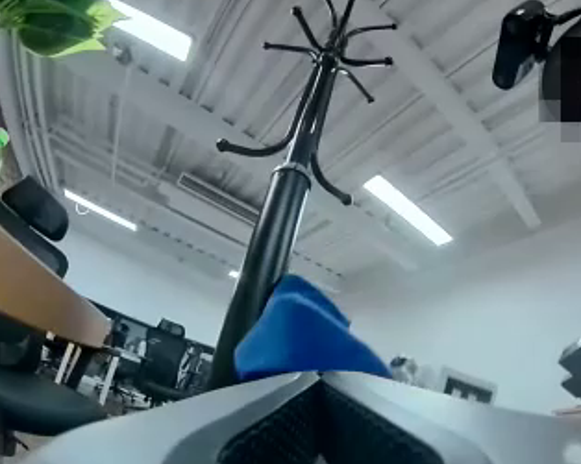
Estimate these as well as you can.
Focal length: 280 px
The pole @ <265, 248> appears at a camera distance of 29 centimeters.
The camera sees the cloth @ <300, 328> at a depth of 19 centimeters.
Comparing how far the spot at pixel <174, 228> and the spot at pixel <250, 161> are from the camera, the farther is the spot at pixel <174, 228>.
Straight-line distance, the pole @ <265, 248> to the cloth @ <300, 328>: 11 centimeters.
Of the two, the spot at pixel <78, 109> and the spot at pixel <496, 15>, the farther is the spot at pixel <78, 109>.
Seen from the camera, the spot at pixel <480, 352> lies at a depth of 257 centimeters.
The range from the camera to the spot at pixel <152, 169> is 356 centimeters.
